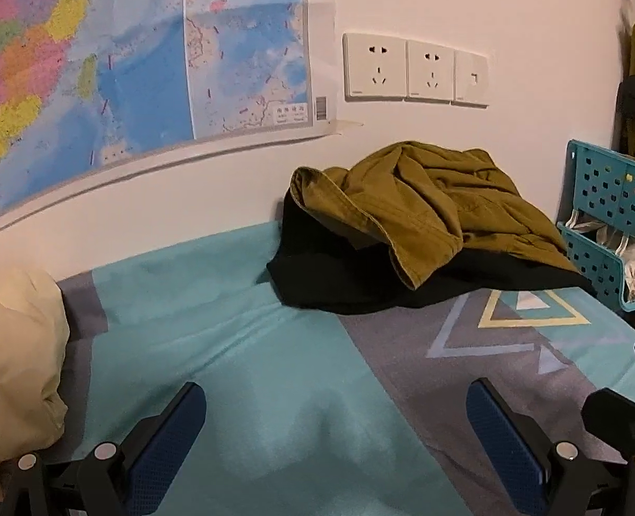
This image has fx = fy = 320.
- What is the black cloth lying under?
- The black cloth is under a crumpled olive-brown garment.
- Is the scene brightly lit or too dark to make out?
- Brightly lit
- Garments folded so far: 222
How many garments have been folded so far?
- 222 garments
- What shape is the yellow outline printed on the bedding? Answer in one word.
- Triangle
- I want the depth gap: how far behind the teal bedsheet at pixel 239,341 is point 447,123?
- 145 mm
